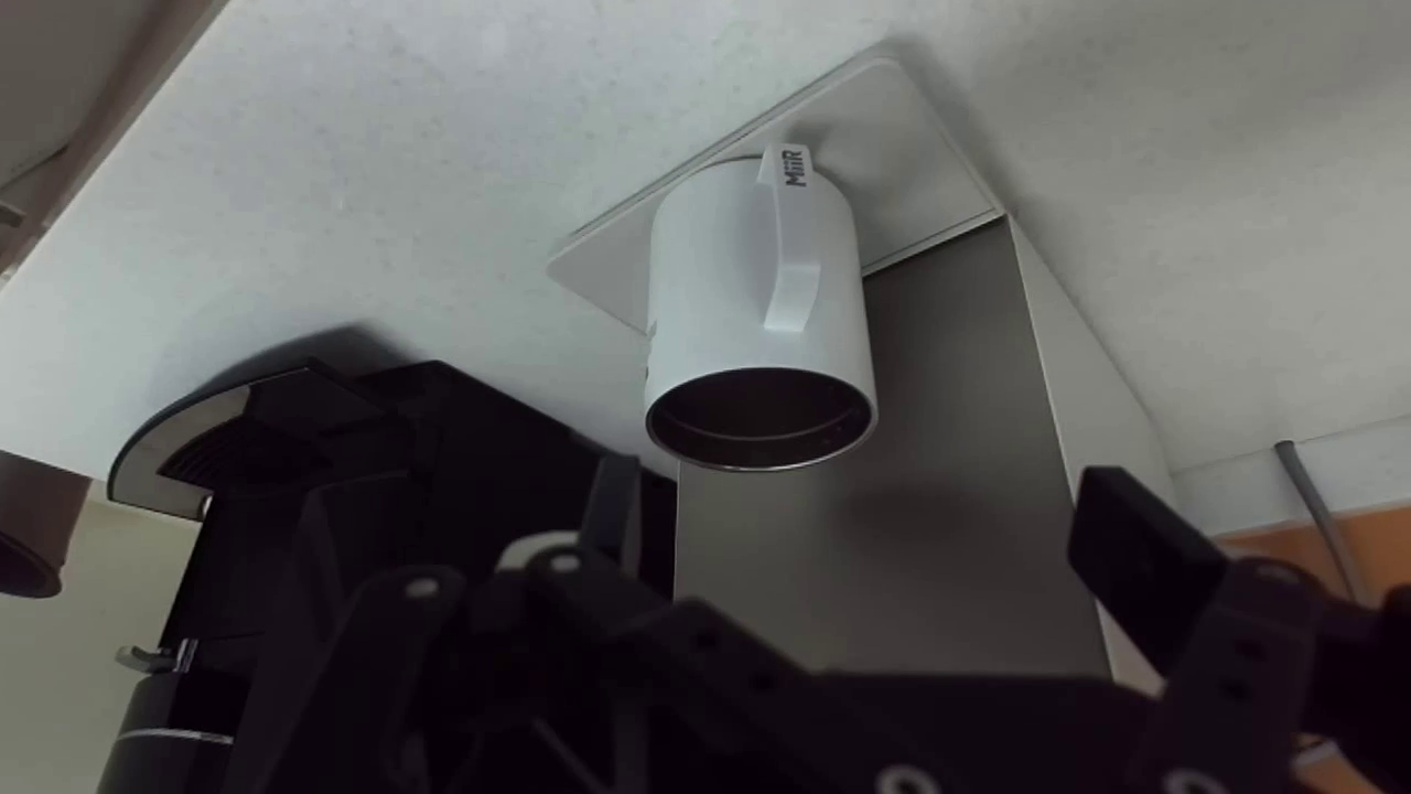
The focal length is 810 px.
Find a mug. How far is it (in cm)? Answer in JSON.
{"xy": [715, 276], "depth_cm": 27.8}
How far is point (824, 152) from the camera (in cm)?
31.0
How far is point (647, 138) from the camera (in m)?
0.330
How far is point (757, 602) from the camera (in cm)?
34.0
